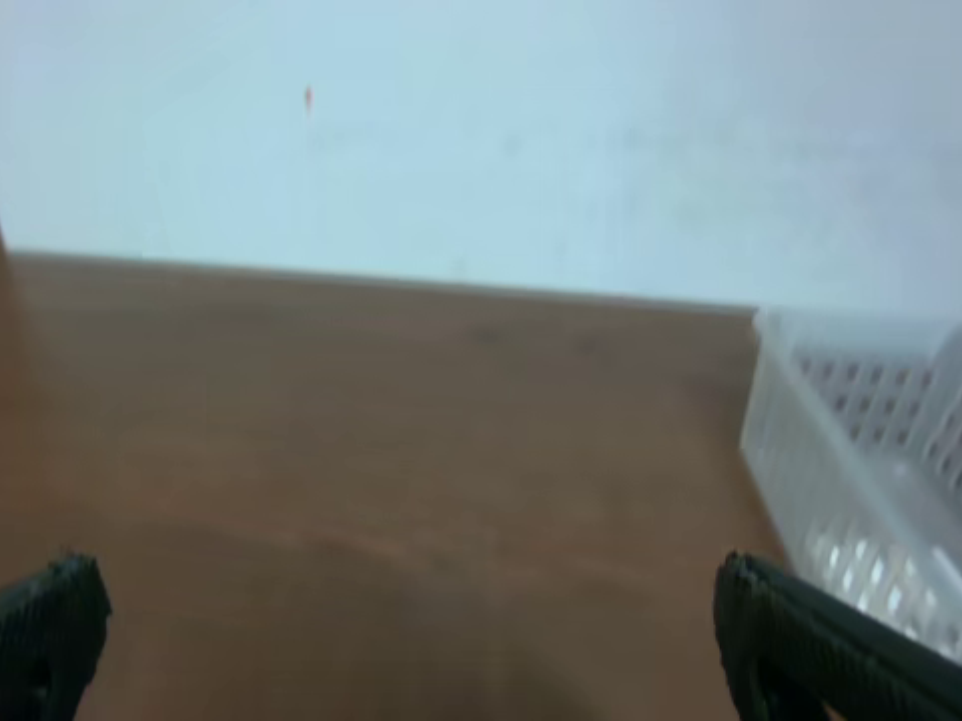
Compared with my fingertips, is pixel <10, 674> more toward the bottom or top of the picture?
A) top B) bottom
B
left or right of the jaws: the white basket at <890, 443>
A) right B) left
A
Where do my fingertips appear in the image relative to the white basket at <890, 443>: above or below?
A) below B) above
A
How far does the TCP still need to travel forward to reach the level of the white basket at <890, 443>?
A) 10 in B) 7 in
A
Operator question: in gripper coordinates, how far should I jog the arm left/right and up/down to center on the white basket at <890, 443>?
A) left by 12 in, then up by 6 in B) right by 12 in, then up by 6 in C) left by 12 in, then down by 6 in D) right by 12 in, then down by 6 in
D
